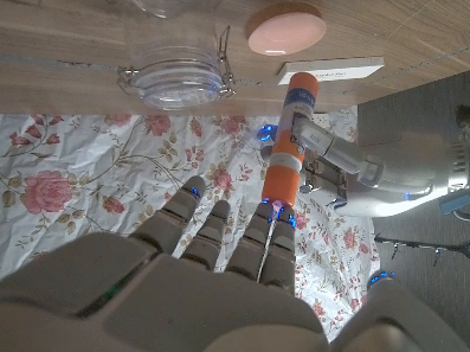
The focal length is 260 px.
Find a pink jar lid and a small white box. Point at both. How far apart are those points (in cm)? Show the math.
Pink jar lid: at (287, 31), depth: about 32.6 cm
Small white box: at (334, 69), depth: about 46.2 cm
Offset across the image: about 9.6 cm
Depth offset = 46.2 - 32.6 = 13.6 cm
Distance = sqrt(offset across the image^2 + depth offset^2) = sqrt(9.6^2 + 13.6^2) = 16.6 cm
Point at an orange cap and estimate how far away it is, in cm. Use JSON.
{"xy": [282, 177], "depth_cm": 18.5}
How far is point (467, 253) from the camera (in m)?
1.70
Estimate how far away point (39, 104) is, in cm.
46.6
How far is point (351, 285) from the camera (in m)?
1.13
